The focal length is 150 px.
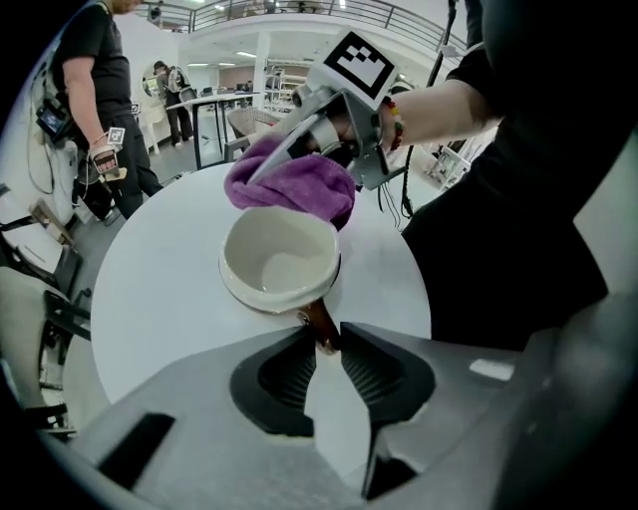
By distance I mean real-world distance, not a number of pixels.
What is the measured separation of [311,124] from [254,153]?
0.070 metres

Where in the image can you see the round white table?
[160,290]

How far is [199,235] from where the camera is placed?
0.550 feet

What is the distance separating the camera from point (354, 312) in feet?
0.514

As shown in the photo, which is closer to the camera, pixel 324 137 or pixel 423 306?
pixel 324 137

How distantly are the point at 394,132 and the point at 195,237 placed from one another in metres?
0.282

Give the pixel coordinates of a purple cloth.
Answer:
(298, 183)

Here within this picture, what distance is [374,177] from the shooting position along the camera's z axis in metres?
0.170

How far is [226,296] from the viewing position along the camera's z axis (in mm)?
140

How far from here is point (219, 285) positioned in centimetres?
14.4

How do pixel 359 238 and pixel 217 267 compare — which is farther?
pixel 359 238

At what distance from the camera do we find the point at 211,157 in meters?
1.514

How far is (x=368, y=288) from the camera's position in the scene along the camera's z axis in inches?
7.00

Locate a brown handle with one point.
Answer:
(320, 322)

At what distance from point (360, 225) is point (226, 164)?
0.286m

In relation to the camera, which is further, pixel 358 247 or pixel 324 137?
pixel 358 247

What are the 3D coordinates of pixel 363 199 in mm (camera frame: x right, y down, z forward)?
(76, -100, 273)

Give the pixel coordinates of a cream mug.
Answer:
(279, 262)

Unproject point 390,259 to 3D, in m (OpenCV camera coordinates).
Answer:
(0.099, 0.011, 0.212)

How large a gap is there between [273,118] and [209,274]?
1255 mm

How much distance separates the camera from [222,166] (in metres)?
0.242
